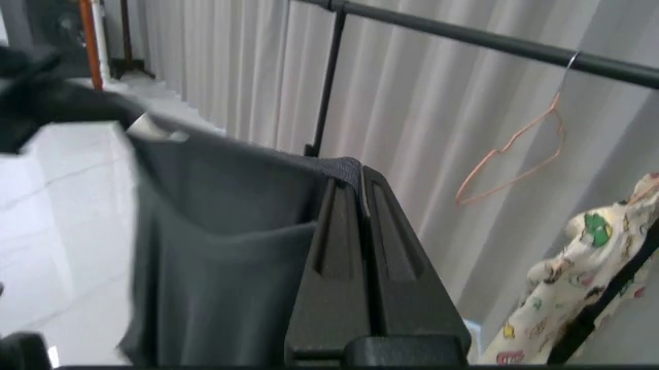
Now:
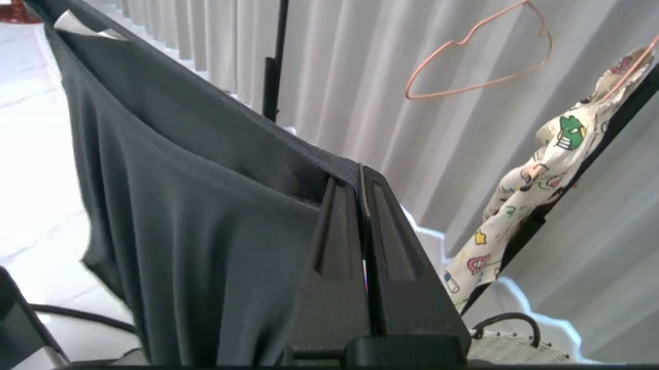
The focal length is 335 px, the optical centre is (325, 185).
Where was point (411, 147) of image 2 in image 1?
[442, 234]
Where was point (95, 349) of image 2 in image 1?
out of view
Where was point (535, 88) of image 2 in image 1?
[569, 183]
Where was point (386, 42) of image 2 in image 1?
[417, 133]
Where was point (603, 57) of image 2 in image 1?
[637, 156]
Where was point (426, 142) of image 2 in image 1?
[458, 229]
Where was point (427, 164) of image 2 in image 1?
[459, 253]
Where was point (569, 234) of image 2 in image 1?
[625, 343]
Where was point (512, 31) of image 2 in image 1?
[540, 129]
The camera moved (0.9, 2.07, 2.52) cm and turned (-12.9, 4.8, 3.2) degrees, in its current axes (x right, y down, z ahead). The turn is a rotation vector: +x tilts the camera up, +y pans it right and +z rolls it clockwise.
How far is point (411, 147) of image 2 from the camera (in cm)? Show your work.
Same point in image 1: (442, 234)
Lens distortion: small
Without the rotation = (442, 234) rotated by (12.9, -4.8, -3.2) degrees = (411, 152)
Shift in y = 152 - 147 = 5 px, too small to triangulate
Depth by eye ~ 141.8 cm
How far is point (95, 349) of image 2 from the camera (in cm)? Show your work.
Same point in image 1: out of view, so can't triangulate
Depth by eye ~ 101.2 cm
